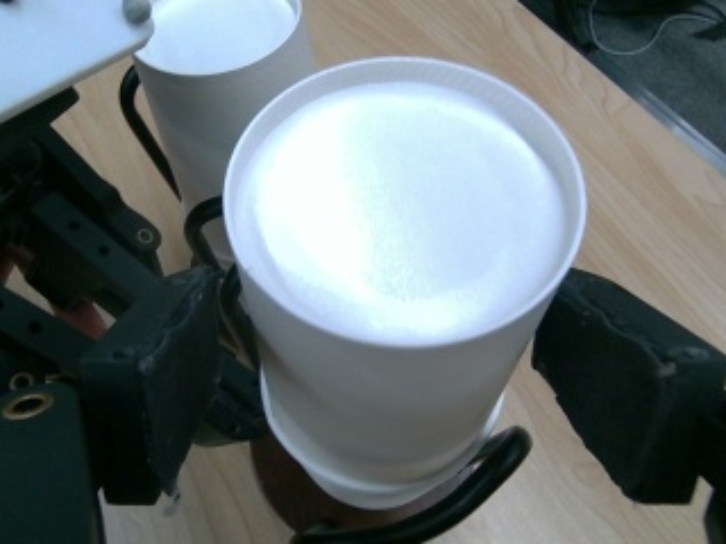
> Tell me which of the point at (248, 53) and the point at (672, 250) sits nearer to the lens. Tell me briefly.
The point at (248, 53), by the look of it.
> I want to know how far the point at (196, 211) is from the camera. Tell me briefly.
Roughly 15.7 centimetres.
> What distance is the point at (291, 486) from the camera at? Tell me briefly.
Somewhere near 22.5 centimetres.
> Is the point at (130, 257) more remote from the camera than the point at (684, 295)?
no
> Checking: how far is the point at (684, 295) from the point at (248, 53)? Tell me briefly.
approx 26.6 centimetres
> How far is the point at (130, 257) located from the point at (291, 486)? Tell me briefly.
About 13.7 centimetres, straight-line.
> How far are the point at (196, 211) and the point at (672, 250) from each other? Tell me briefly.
I get 27.3 centimetres.
